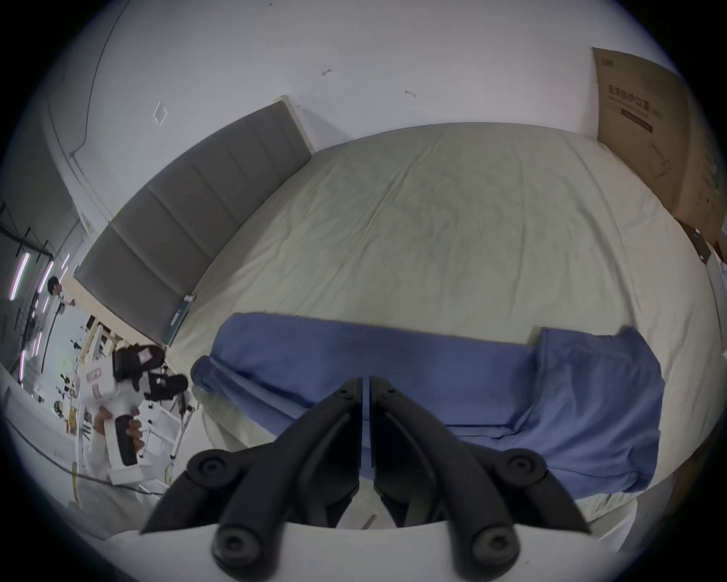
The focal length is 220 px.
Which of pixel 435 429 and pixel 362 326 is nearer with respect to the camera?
pixel 435 429

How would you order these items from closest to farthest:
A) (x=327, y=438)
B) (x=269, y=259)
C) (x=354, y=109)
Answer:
(x=327, y=438), (x=269, y=259), (x=354, y=109)

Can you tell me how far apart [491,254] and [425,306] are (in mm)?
128

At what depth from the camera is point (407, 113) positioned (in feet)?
2.44

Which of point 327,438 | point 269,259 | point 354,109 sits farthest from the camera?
point 354,109

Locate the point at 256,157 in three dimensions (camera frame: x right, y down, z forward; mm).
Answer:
(-429, -534, 685)

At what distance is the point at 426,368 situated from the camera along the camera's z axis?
20.8 centimetres

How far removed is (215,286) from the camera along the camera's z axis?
481 millimetres

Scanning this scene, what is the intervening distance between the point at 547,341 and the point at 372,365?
0.647ft

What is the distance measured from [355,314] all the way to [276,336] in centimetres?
12.5

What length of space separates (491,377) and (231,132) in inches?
39.29

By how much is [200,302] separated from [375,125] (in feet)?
3.37

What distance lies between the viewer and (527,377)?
6.45 inches

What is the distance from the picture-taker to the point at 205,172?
20.29 inches

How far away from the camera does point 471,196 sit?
0.36m

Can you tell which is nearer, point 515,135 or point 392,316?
point 392,316

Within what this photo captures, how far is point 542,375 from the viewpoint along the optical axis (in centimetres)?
15.4

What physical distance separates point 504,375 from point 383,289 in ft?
0.62

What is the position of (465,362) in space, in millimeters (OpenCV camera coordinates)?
(105, 74, 198)

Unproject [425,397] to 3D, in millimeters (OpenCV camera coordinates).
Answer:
(60, 103, 188)

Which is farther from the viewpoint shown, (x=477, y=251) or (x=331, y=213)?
(x=331, y=213)

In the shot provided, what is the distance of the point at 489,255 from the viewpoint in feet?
0.89

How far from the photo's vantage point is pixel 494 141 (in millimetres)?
491
